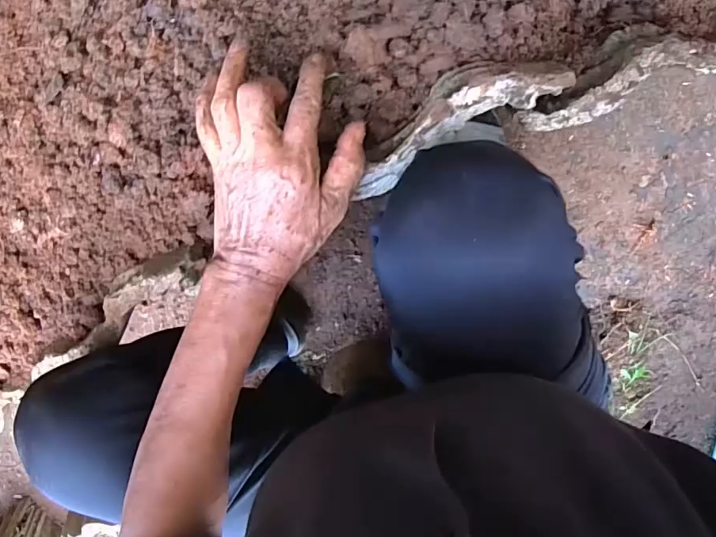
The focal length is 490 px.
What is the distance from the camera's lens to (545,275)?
243 mm

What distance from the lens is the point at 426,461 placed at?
196 millimetres

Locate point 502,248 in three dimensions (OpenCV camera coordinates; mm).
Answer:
(68, -10, 225)

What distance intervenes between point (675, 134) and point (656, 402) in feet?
1.80

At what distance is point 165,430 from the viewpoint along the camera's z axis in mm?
284

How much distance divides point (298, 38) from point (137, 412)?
29.9cm

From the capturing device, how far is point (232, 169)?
0.972 feet

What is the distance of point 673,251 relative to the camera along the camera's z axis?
27.07 inches

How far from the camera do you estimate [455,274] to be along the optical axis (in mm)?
230

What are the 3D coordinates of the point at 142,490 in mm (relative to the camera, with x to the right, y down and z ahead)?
(-145, 132, 265)

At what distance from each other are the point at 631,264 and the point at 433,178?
2.017ft

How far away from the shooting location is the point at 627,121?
1.958 ft

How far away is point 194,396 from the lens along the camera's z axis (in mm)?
291

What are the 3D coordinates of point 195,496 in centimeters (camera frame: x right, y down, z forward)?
(-11.2, 13.9, 27.7)

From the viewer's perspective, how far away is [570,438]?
0.19 m
